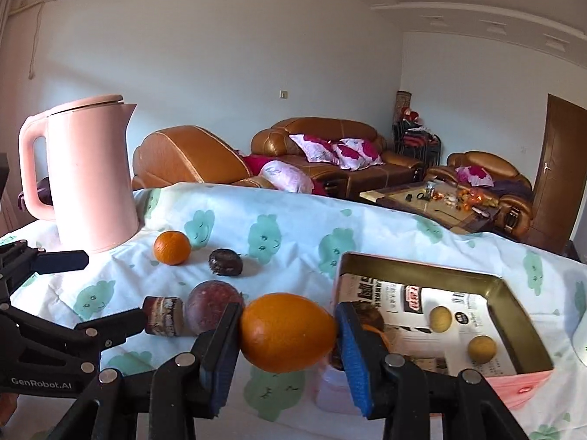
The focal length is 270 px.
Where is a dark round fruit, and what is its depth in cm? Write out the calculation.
Pixel: (225, 263)
Endpoints: (208, 262), (242, 262)
Size in the image = 242 - 208 = 34 px
Actual size ≈ 3.7 cm
Distance from the camera = focal length × actual size / size in the image = 270 × 3.7 / 34 = 29.4 cm
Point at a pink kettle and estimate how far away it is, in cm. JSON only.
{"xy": [94, 214], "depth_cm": 29.7}
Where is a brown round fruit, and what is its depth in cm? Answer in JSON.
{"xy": [208, 300], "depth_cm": 19.7}
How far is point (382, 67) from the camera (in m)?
3.388
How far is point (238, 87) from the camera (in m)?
2.277
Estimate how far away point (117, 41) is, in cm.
137.7
